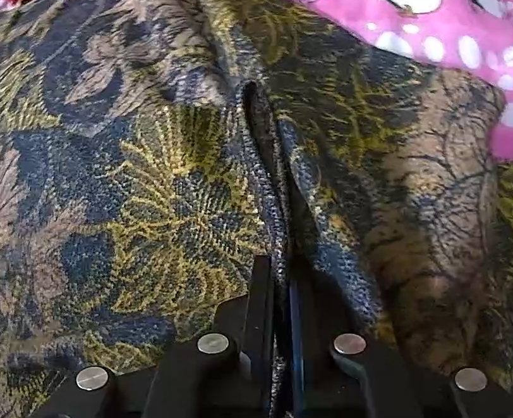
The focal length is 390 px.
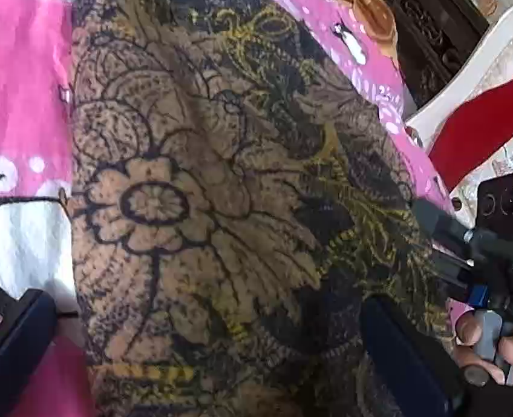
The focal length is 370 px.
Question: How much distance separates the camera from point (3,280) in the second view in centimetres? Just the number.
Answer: 9.0

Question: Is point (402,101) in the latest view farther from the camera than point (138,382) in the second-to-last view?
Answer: Yep.

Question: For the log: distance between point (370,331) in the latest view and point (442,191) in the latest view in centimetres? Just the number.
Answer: 39.1

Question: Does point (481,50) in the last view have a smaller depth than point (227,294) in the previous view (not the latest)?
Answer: Nope.

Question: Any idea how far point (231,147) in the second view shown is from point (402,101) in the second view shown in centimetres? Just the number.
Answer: 55.6

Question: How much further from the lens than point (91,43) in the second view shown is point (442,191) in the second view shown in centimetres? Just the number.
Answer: 33.0

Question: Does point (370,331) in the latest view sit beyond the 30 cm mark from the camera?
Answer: Nope.

